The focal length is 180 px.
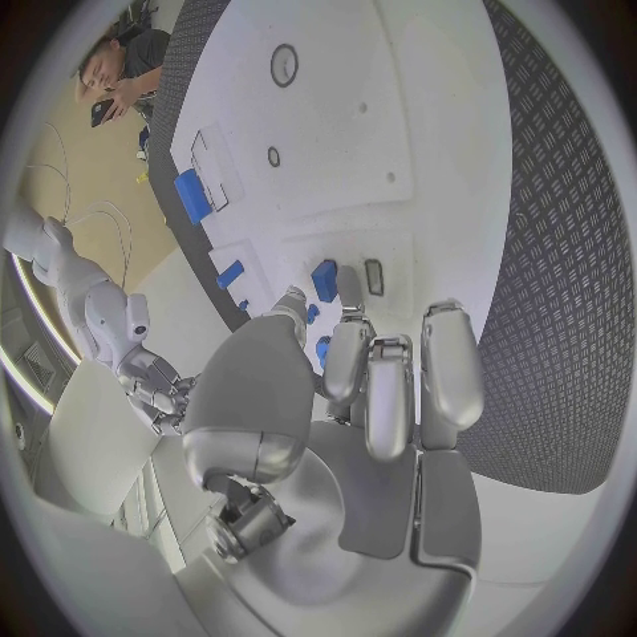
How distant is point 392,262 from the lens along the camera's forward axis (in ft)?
0.348

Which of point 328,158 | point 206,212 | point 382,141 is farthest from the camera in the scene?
point 206,212

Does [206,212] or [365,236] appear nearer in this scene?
[365,236]

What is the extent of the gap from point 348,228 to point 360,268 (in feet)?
0.079

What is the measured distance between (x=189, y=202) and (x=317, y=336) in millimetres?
232

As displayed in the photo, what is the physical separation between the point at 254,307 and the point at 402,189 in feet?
0.862

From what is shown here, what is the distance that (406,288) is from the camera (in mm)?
110

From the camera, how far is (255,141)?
0.354ft

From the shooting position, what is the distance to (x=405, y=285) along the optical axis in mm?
109

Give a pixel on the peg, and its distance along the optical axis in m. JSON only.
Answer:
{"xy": [324, 278], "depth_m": 0.128}

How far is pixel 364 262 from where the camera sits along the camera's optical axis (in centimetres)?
11.9

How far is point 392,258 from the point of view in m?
0.105

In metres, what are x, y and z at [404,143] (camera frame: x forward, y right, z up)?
(0.063, 0.038, 0.066)

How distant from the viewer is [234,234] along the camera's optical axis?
0.213 metres

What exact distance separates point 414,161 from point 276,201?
10.4 cm

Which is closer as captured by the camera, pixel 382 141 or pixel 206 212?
pixel 382 141

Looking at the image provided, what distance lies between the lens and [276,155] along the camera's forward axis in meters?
0.106

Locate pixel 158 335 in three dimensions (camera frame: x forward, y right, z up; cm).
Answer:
(108.0, -128.5, -8.9)
